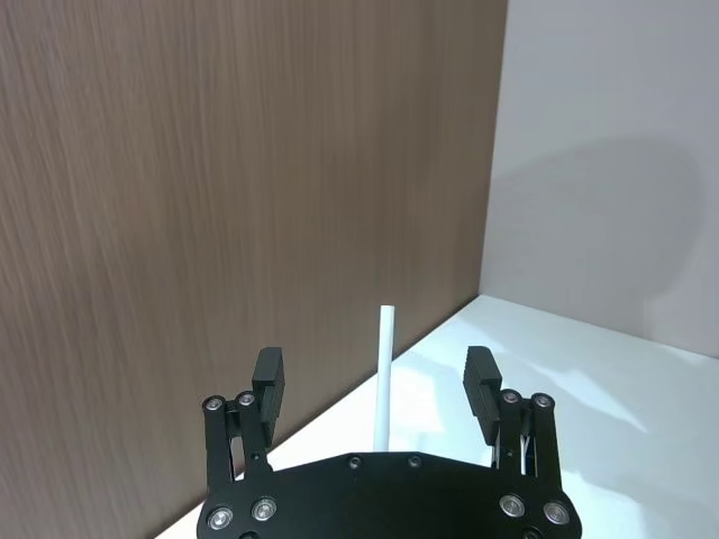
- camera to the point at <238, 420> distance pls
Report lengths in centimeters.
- Somewhere near 14 centimeters.
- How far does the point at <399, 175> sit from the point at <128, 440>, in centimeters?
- Roughly 34 centimeters in a straight line.
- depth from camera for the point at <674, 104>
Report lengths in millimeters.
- That's 504 millimeters.
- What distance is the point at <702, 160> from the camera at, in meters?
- About 0.51 meters from the camera.
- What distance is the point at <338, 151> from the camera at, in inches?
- The camera is 15 inches from the point at <338, 151>.
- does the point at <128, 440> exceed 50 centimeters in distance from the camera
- Nope.
